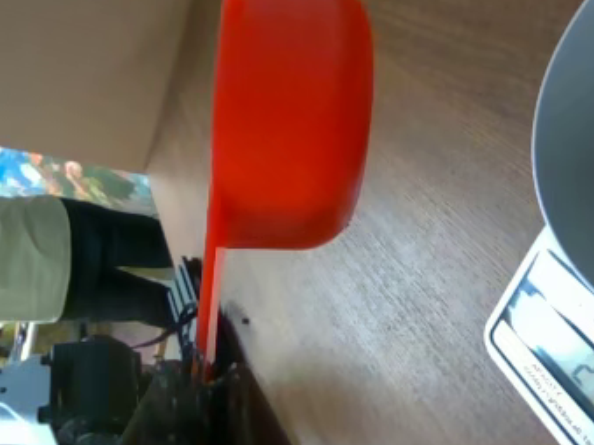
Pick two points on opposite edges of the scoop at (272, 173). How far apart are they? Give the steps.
Actual span ≈ 2.8 cm
Edges: (211, 169), (361, 180)
Apparent span = √((361 − 211)² + (180 − 169)²) = 150 px
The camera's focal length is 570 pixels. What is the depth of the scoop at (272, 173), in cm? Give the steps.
Depth = focal length × actual span / apparent span = 570 × 2.8 / 150 = 10.6 cm
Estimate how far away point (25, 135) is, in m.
0.944
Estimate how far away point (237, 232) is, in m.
0.105
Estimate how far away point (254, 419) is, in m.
0.071
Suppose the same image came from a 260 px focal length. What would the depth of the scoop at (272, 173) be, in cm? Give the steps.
Depth = focal length × actual span / apparent span = 260 × 2.8 / 150 = 4.9 cm
